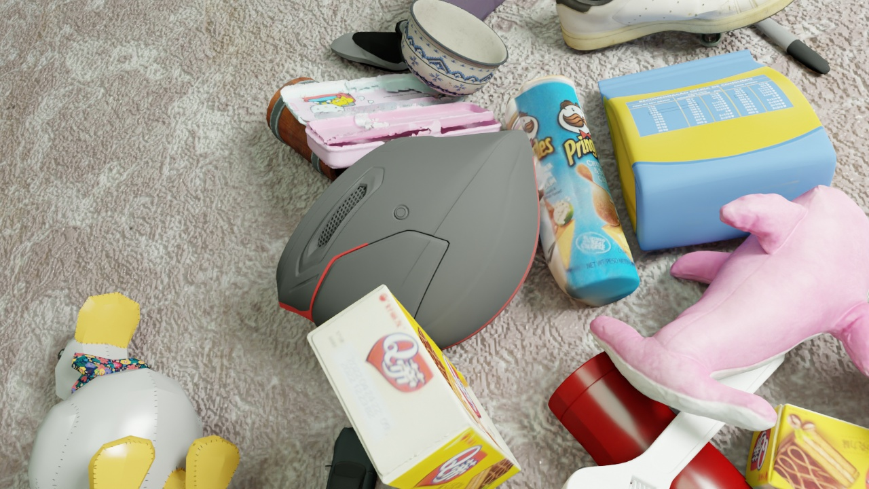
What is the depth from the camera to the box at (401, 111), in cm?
66.2
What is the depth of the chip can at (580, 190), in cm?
60.4
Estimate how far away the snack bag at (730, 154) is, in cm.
58.8
